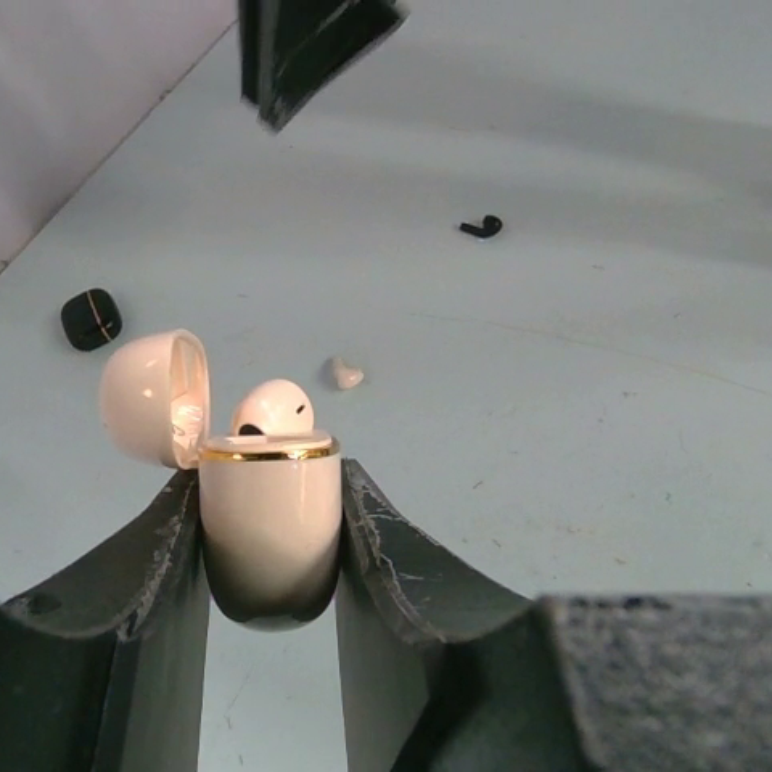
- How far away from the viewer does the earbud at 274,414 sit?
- 12.7 cm
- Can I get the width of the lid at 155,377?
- 1.8 cm
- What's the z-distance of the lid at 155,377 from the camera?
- 10.3 cm
